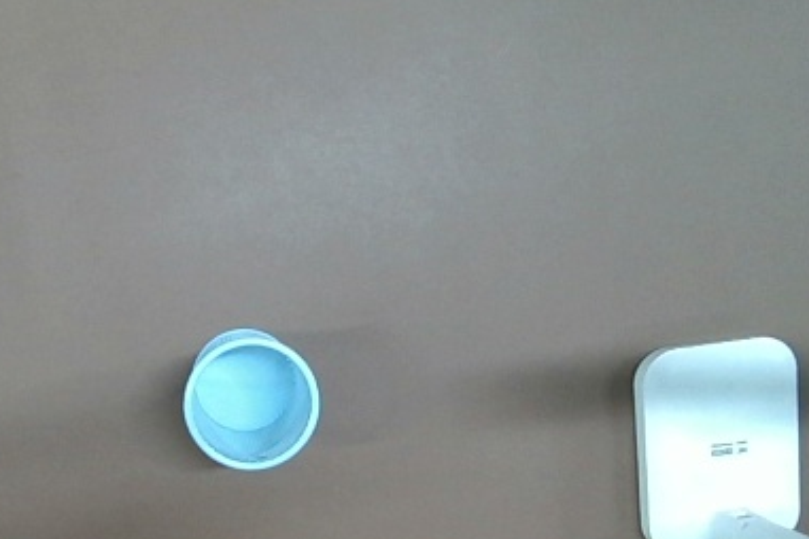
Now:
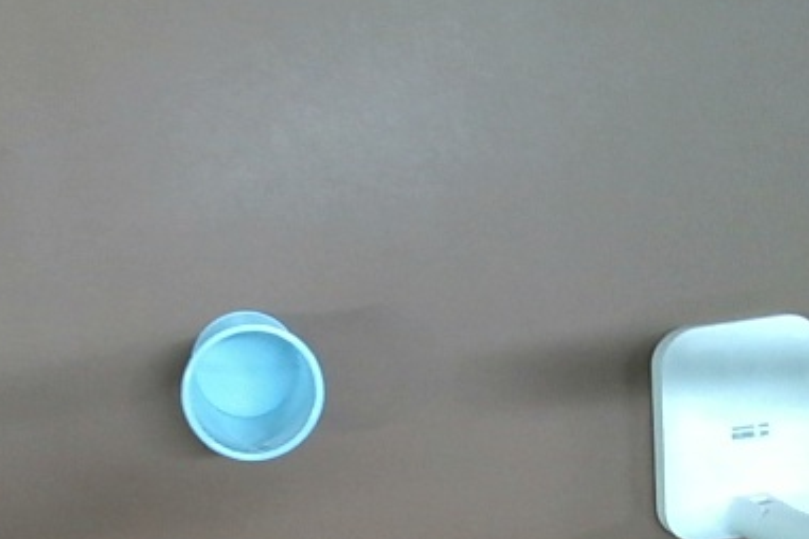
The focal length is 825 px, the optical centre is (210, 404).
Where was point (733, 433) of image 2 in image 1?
[712, 450]
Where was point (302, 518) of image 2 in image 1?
[298, 530]
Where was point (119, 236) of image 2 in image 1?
[125, 256]
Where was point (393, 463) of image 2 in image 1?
[387, 477]
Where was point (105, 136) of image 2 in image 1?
[113, 161]
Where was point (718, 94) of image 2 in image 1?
[693, 128]
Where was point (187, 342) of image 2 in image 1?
[189, 357]
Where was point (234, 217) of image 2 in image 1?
[235, 239]
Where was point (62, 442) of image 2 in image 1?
[67, 454]
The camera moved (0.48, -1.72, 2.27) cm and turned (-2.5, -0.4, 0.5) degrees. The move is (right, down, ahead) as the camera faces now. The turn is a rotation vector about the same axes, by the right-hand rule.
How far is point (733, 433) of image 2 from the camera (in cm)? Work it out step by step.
Same point in image 1: (712, 450)
Lens distortion: small
Corrected for the turn = (712, 450) rotated by (2.5, 0.4, -0.5) degrees = (719, 410)
Parallax in y = 410 - 433 = -23 px
Pixels from centre = 410 - 404 = 6 px
Depth = (focal length × move down - pixels from centre × move ahead) / parallax = (825 × (-1.72) - 6 × 2.27) / (-23) = (-1419 - 13.62) / (-23) = -1432.62 / (-23) = 62.3 cm
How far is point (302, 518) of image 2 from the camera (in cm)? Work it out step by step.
Same point in image 1: (298, 530)
Lens distortion: small
Corrected for the turn = (298, 530) rotated by (2.5, 0.4, -0.5) degrees = (304, 493)
Parallax in y = 493 - 518 = -25 px
Pixels from centre = 493 - 404 = 89 px
Depth = (focal length × move down - pixels from centre × move ahead) / parallax = (825 × (-1.72) - 89 × 2.27) / (-25) = (-1419 - 202.03) / (-25) = -1621.03 / (-25) = 64.8 cm
